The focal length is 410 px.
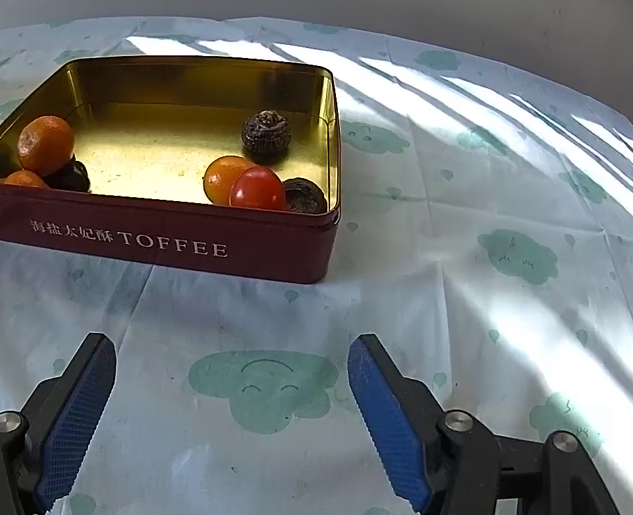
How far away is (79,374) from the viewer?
79mm

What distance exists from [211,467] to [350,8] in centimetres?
65.7

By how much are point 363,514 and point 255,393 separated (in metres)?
0.077

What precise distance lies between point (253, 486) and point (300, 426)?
1.37 inches

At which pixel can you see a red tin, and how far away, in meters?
(168, 242), 0.201 meters

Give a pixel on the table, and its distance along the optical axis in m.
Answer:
[497,314], 0.230 m

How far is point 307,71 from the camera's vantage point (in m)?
0.302

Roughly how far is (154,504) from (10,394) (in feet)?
0.303

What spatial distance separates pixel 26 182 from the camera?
0.637ft

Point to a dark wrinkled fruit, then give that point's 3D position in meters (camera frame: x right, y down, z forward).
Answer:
(304, 196), at (-0.006, -0.034, 0.226)

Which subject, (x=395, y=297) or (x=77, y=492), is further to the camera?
(x=395, y=297)

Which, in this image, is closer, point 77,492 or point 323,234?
point 77,492

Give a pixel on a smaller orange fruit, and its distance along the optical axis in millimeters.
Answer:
[222, 176], 229 millimeters

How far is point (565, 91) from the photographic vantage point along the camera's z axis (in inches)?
19.64

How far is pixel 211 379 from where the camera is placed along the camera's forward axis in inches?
7.16

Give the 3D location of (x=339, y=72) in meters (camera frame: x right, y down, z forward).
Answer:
(0.032, -0.198, 0.407)

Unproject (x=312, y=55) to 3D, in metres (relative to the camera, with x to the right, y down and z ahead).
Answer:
(0.004, -0.232, 0.429)

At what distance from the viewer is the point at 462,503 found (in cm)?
5.7

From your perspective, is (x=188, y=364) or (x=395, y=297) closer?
(x=188, y=364)

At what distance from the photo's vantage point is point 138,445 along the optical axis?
0.155 m

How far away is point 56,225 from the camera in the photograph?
19.4 cm

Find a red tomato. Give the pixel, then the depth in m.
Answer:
(257, 189), 0.203 m
